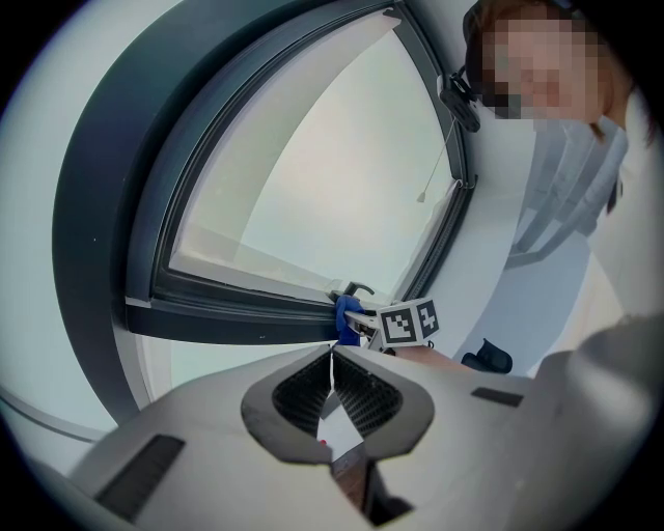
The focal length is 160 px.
Measure how far the surface at column 317, row 212 and the surface at column 341, row 322 are from each other. That's roughly 24.0 cm.
Estimate the camera's range to the surface at column 209, row 142. The camera is 11.3 cm from the surface at column 209, row 142.
From this vantage point, how far off is the surface at column 267, row 275? It's about 28.8 cm away.
Find the distance between the surface at column 341, row 322 and the camera. Depth: 34.0 cm.
